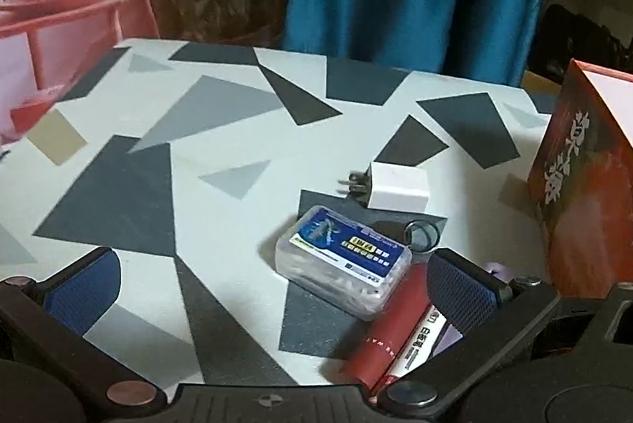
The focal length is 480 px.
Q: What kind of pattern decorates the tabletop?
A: Scattered geometric shapes
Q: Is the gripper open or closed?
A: Open
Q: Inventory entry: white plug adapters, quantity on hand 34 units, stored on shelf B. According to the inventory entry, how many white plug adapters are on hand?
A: The inventory entry lists 34 units on hand.
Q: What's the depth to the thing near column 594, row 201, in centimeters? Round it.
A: 26 cm.
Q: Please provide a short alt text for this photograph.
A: A robotic gripper is positioned over a table holding a small plastic case, a white plug adapter and several other items.
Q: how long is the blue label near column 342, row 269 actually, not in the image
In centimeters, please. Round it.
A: 6 cm.
